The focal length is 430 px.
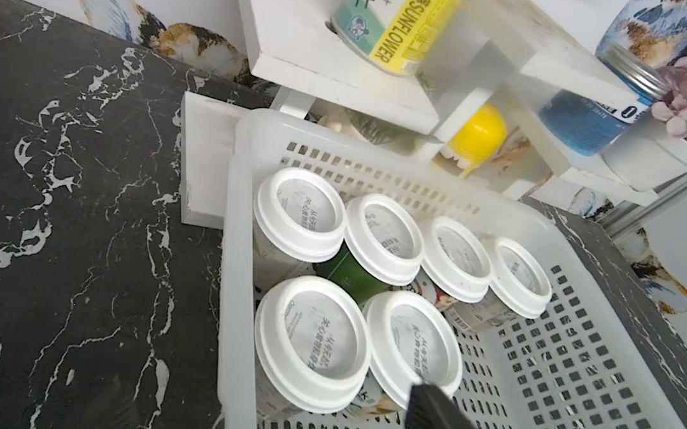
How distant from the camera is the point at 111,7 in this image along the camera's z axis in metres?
0.427

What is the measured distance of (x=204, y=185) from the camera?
1.182 ft

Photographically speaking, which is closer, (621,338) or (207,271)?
(207,271)

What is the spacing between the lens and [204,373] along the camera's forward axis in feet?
0.941

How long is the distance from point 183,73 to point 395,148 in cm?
24.9

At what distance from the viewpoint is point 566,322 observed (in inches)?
17.12

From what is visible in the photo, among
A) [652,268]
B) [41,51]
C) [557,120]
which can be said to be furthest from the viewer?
[652,268]

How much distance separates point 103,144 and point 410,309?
0.911 feet

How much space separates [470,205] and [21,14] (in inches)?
18.73

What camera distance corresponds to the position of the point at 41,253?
0.263 metres

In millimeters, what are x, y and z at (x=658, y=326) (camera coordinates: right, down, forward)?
(442, 144, 719)

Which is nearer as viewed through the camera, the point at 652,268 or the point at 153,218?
the point at 153,218

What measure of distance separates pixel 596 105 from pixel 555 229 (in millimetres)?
114

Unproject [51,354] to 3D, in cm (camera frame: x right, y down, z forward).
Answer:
(-17.3, 7.8, 23.8)

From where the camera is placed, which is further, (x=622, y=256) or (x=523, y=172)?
(x=622, y=256)

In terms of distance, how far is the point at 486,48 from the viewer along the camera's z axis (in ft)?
1.301

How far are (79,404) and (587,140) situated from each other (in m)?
0.469

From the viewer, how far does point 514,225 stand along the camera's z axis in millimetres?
453

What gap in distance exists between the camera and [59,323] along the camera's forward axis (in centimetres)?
24.9

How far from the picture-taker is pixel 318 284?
0.872 ft

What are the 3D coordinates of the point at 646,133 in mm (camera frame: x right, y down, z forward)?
(277, -74, 445)

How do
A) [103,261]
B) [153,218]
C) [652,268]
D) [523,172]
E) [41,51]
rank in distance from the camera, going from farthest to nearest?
[652,268] > [523,172] > [41,51] > [153,218] > [103,261]

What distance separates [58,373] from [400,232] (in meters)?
0.255
